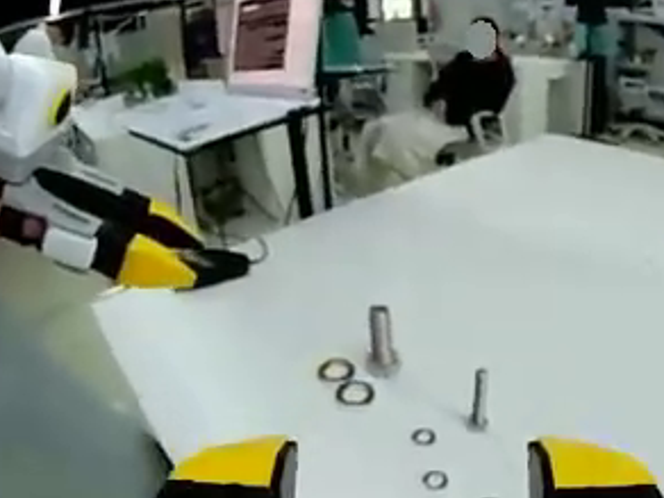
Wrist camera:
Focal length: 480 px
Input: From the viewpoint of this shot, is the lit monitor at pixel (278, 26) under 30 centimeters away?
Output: no
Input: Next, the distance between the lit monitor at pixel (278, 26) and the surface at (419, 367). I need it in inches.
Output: 26.8
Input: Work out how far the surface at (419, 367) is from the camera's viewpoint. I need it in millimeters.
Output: 431
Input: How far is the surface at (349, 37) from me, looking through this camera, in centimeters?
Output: 199.2
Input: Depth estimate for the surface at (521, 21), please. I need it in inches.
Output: 188.5
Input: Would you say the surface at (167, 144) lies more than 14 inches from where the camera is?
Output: yes
